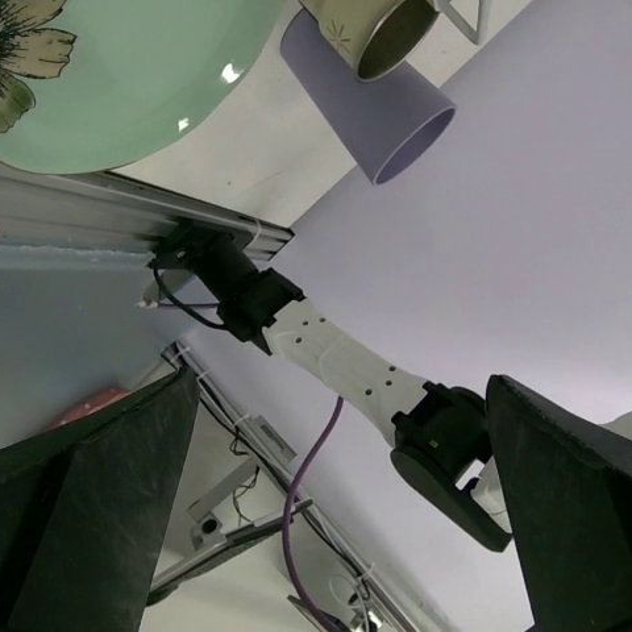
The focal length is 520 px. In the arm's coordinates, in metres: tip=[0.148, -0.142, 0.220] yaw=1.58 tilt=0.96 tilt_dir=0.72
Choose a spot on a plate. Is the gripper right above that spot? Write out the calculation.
Plate: at (59, 86)
Where the gripper would land: left of the image
Error right in the image ~ -0.018 m (as if seen from straight overhead; perspective puts the point's pixel right of the landing spot)
Error up in the image ~ -0.115 m
Image right, in the arm's axes = (cos(yaw), sin(yaw)) = (cos(1.58), sin(1.58)) = (-0.009, 1.000)
Image up, in the arm's axes = (-sin(yaw), cos(yaw)) = (-1.000, -0.009)
Move = error right * image right + error up * image up = -0.018 * (-0.009, 1.000) + (-0.115) * (-1.000, -0.009) = (0.115, -0.017) m
New position = tip + move = (0.148, -0.142) + (0.115, -0.017) = (0.263, -0.159) m
Length of the move = sqrt(0.115**2 + (-0.017)**2) = 0.116 m
Lined up (within 0.02 m)? 0.116 >= 0.02, so no
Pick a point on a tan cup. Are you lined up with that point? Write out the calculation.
Tan cup: at (366, 40)
Where the gripper would land: left of the image
Error right in the image ~ 0.131 m
Error up in the image ~ -0.148 m
Image right, in the arm's axes = (cos(yaw), sin(yaw)) = (cos(1.58), sin(1.58)) = (-0.009, 1.000)
Image up, in the arm's axes = (-sin(yaw), cos(yaw)) = (-1.000, -0.009)
Move = error right * image right + error up * image up = 0.131 * (-0.009, 1.000) + (-0.148) * (-1.000, -0.009) = (0.147, 0.132) m
New position = tip + move = (0.148, -0.142) + (0.147, 0.132) = (0.295, -0.010) m
Length of the move = sqrt(0.147**2 + 0.132**2) = 0.198 m
Lined up (within 0.02 m)? 0.198 >= 0.02, so no
